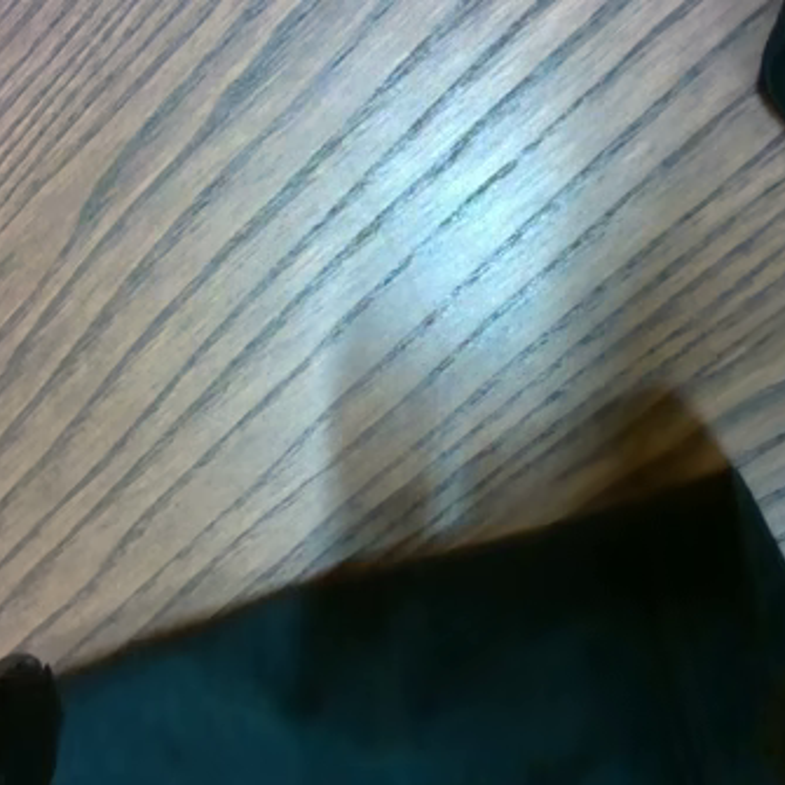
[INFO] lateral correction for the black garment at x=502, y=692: right
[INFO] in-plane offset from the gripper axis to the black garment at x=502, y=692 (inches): 0.8 right and 2.3 down
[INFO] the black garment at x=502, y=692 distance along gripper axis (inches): 2.4
